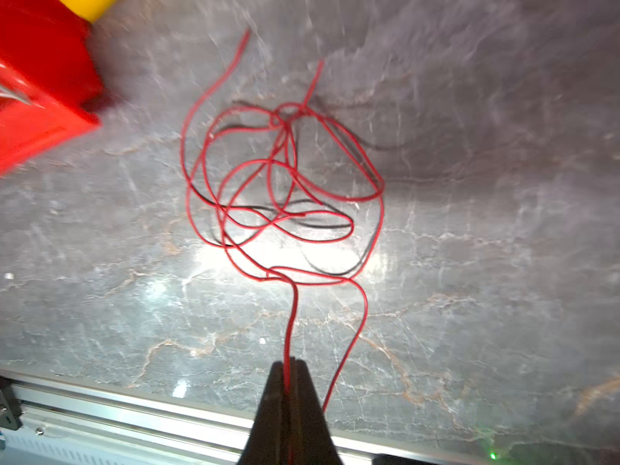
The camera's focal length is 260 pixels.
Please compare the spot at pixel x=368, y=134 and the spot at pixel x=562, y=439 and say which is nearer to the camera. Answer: the spot at pixel x=368, y=134
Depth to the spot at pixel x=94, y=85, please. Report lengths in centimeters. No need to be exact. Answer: 15 centimetres
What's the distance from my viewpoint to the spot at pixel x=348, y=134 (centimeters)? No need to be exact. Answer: 15 centimetres
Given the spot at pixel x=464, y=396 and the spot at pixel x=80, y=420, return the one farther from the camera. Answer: the spot at pixel x=80, y=420
